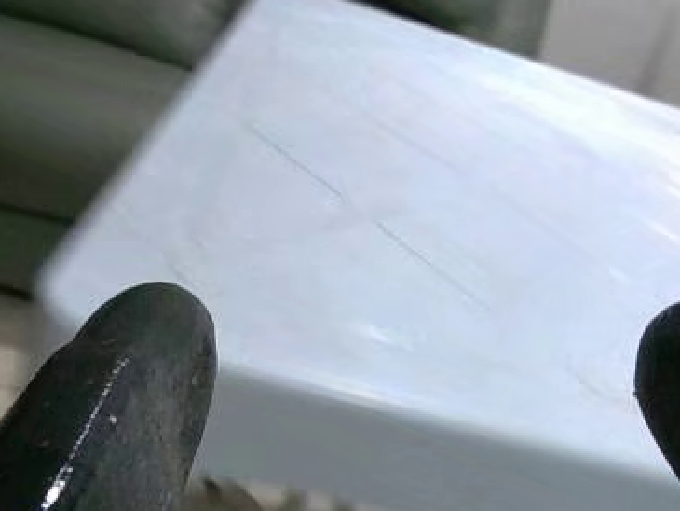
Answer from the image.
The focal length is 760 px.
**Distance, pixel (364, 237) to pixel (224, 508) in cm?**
88.5

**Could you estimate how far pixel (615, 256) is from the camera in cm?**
40.0

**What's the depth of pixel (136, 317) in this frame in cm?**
8.9

